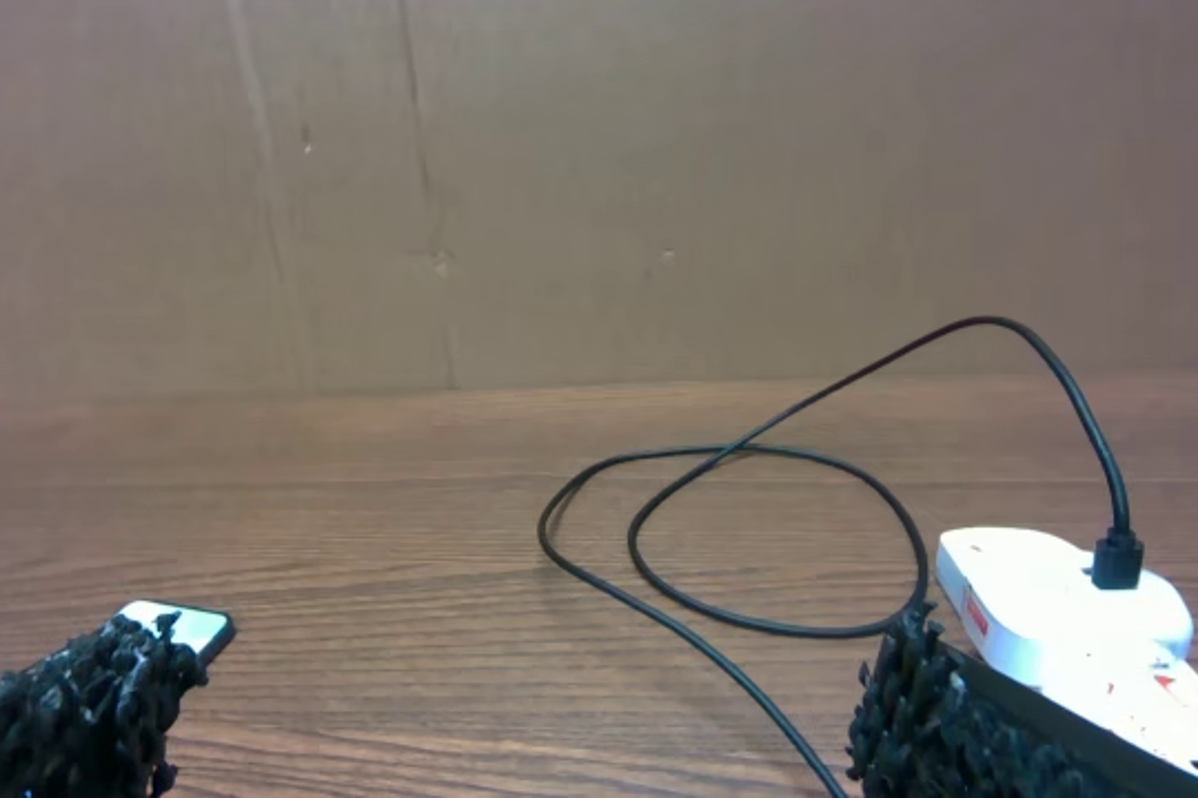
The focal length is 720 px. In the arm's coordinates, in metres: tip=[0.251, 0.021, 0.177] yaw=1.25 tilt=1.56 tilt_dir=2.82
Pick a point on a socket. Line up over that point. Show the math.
Socket: pixel (1065, 610)
Spot straight below the gripper: below the image
Offset right in the image ≈ 0.187 m
Offset up in the image ≈ 0.136 m
Image right, in the arm's axes = (cos(yaw), sin(yaw)) = (cos(1.25), sin(1.25)) = (0.315, 0.949)
Image up, in the arm's axes = (-sin(yaw), cos(yaw)) = (-0.949, 0.315)
Move = offset right × image right + offset up × image up = 0.187 × (0.315, 0.949) + 0.136 × (-0.949, 0.315) = (-0.070, 0.220) m
Target = tip + move = (0.251, 0.021) + (-0.070, 0.220) = (0.181, 0.241) m
Distance to move = √((-0.070)² + 0.220²) = 0.231 m
Already lined up (within 0.02 m)? 0.231 ≥ 0.02, so no
